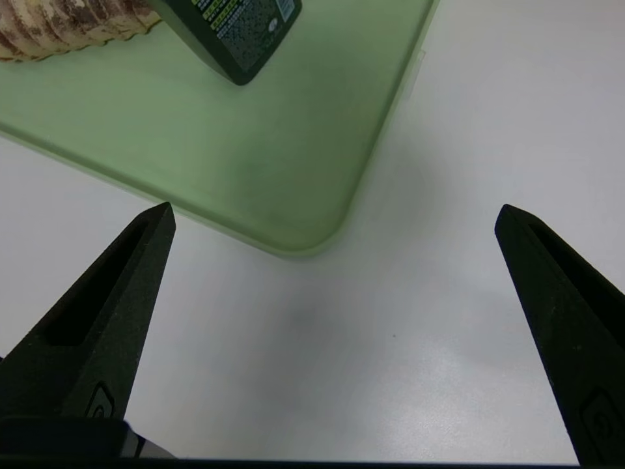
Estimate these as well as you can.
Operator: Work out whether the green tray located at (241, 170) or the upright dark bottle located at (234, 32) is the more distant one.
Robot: The green tray
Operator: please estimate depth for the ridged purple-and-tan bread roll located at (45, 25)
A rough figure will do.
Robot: About 247 mm
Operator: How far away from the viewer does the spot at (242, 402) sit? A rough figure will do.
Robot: About 252 mm
